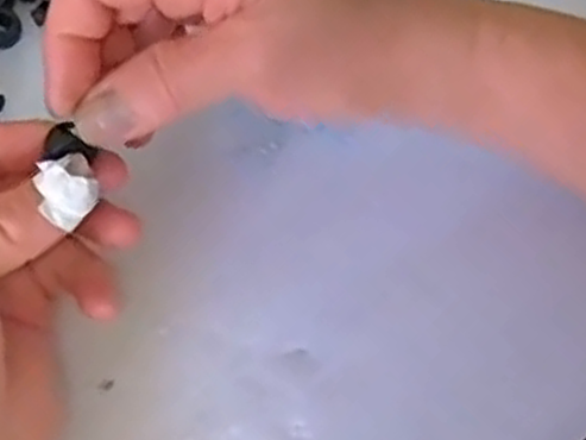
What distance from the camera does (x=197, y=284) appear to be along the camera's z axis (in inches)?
13.48

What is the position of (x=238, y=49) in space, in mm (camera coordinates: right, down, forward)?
(-15, -48, 259)

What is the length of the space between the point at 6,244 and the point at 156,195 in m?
0.09

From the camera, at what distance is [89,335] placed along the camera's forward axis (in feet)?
1.09

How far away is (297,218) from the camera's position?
0.35m

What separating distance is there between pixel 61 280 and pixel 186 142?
0.228ft

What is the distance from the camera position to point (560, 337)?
34.0 centimetres

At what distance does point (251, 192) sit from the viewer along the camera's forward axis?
35.3 centimetres

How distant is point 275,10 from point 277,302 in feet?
0.41

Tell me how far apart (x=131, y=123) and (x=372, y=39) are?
0.252 feet

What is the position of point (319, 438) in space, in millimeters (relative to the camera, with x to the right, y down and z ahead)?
(8, 73, 326)

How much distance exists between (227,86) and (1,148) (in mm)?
82

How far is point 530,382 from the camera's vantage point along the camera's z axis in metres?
0.34

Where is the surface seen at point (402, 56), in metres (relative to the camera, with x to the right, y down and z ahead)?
(0.032, -0.048, 0.273)

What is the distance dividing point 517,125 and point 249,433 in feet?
0.45

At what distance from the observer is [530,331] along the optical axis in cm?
34.2

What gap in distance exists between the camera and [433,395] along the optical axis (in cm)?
33.6

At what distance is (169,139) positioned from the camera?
348mm
